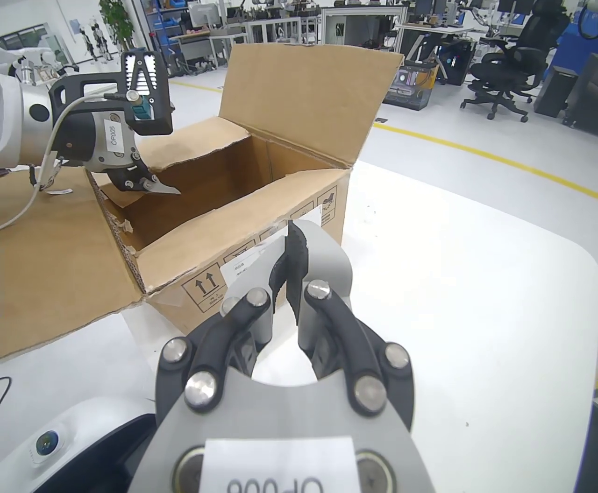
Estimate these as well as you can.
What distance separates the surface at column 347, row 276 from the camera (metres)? 0.089 metres
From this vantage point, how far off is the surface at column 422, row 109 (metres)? 2.328 metres
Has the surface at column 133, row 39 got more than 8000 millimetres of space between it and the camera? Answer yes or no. no
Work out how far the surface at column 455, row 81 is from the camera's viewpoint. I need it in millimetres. 2837 millimetres
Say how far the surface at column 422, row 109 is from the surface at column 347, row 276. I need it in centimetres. 299.9 centimetres
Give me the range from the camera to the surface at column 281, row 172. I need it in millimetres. 338 millimetres
